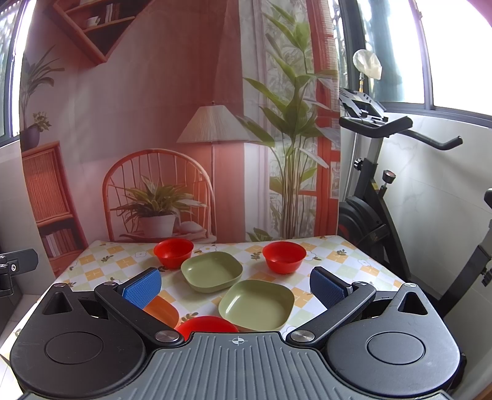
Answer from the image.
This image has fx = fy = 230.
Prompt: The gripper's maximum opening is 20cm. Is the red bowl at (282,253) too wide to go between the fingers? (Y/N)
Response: N

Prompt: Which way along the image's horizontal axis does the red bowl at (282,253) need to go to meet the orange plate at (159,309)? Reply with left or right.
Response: left

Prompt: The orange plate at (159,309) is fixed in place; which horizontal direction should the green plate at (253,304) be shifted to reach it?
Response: left

